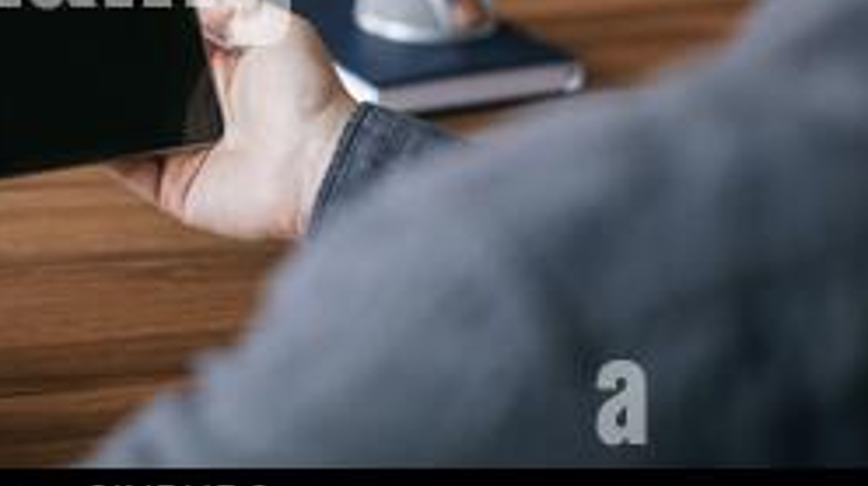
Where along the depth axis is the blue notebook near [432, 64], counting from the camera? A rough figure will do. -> ~1.6 meters
